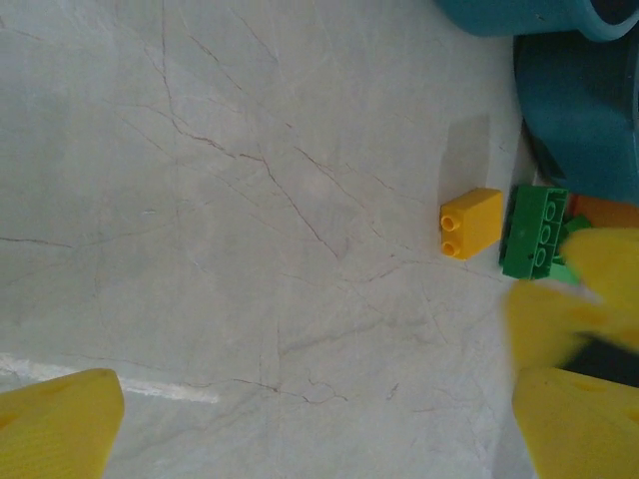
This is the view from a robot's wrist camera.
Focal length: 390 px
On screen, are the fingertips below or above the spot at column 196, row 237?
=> The fingertips appear below the spot at column 196, row 237 in the photo.
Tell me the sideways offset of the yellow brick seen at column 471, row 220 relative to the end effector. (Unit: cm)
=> Roughly 8.7 centimeters right for the yellow brick seen at column 471, row 220.
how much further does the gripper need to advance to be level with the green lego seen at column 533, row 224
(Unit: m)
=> Roughly 0.161 meters ahead of the tips.
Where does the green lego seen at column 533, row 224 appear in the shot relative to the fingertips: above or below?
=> In the shot, the green lego seen at column 533, row 224 is above the fingertips.
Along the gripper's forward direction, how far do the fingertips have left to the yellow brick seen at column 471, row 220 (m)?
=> Around 0.132 meters to go.
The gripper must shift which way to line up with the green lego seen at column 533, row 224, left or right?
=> That's right.
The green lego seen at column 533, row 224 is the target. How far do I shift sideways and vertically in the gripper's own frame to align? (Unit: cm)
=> Aligning the claw with the green lego seen at column 533, row 224 in the gripper frame takes 14.1 centimeters right and 2.8 centimeters down.
